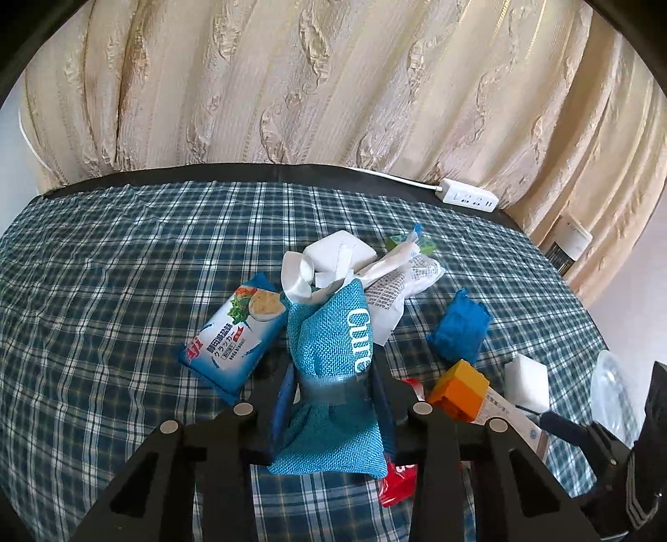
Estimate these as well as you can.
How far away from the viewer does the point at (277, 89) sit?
approx. 11.3 inches
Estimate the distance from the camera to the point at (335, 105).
approx. 12.8 inches
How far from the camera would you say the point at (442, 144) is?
approx. 15.9 inches
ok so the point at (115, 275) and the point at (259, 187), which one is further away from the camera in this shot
the point at (259, 187)
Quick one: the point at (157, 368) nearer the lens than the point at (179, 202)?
yes
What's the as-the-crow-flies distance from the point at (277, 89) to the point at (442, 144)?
approx. 12.4 inches
